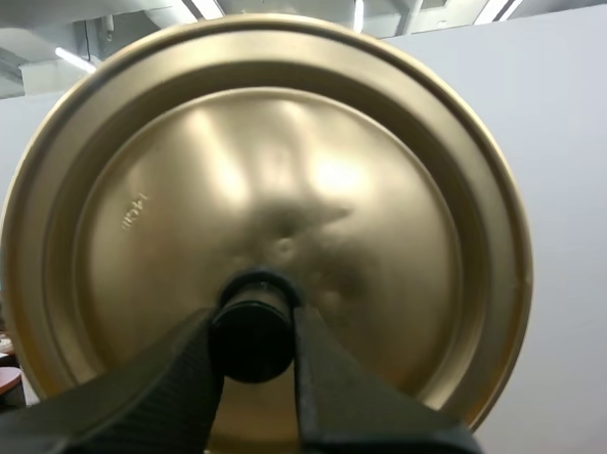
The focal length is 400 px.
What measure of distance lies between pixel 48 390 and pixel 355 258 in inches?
4.76

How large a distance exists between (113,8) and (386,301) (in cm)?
363.0

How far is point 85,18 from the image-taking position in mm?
3143

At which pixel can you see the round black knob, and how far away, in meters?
(253, 337), 0.114 meters

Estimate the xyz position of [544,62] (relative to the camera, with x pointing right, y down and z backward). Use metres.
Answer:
(0.277, -0.190, -0.454)

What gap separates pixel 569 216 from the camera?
18.17 inches

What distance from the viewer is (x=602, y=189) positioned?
45.5 centimetres

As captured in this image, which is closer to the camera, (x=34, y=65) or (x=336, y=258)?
(x=336, y=258)

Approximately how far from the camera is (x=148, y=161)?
0.470 ft

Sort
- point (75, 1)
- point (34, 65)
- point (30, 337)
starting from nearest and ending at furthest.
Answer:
point (30, 337)
point (75, 1)
point (34, 65)

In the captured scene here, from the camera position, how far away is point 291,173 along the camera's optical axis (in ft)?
0.469

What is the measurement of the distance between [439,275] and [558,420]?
1.533 ft

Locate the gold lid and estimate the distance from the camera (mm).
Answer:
[376, 215], 146 mm

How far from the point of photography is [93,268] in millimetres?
147

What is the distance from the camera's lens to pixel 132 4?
291.6 centimetres

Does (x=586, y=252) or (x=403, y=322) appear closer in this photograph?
(x=403, y=322)

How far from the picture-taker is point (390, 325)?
0.495 ft

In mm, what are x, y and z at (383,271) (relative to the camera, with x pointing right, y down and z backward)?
(30, 17, -148)

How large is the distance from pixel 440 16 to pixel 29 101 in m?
3.498
